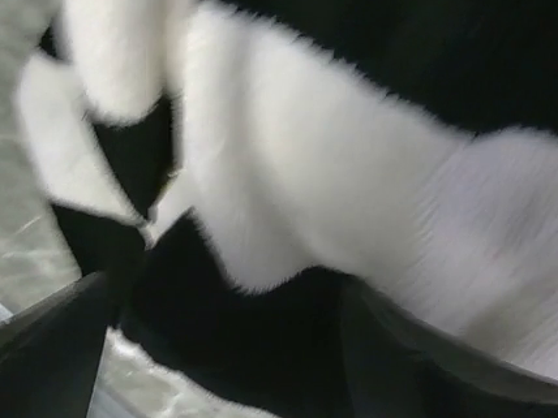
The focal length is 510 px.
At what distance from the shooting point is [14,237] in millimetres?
273

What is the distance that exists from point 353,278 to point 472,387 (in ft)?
0.222

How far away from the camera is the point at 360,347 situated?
11.7 centimetres

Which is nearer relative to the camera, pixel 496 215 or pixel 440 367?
pixel 440 367

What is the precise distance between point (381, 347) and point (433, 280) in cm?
3.7

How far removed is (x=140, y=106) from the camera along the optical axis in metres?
0.124

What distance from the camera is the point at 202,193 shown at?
131 millimetres

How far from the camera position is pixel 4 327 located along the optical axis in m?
0.096

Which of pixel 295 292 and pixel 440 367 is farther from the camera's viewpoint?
pixel 295 292

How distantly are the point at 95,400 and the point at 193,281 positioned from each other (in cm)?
23.4

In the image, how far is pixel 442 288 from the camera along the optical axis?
5.14 inches

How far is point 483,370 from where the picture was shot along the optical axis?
3.22 inches

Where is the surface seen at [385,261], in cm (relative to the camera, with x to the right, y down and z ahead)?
(2.7, 1.3, 13.3)

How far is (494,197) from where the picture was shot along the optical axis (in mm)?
125

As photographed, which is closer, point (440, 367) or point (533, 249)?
point (440, 367)

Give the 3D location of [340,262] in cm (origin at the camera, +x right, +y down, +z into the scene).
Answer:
(1.6, 1.4, 13.7)

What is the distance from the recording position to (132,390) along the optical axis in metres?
0.312

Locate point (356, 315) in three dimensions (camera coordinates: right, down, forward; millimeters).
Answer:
(18, 25, 122)

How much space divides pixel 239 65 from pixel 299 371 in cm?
8.9

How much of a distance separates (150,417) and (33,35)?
237 mm
